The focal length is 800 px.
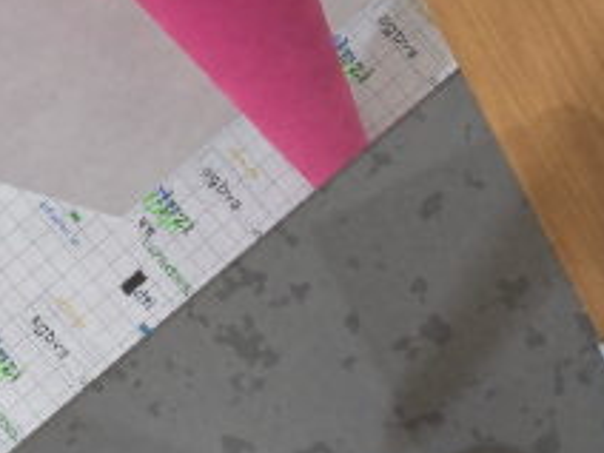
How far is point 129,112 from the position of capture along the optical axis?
873 mm

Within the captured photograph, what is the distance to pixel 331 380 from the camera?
18.8 cm

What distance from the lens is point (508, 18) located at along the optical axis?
0.190 meters

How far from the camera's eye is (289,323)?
0.191 metres

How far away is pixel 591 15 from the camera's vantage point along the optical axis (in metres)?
0.187

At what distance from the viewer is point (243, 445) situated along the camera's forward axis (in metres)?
0.190
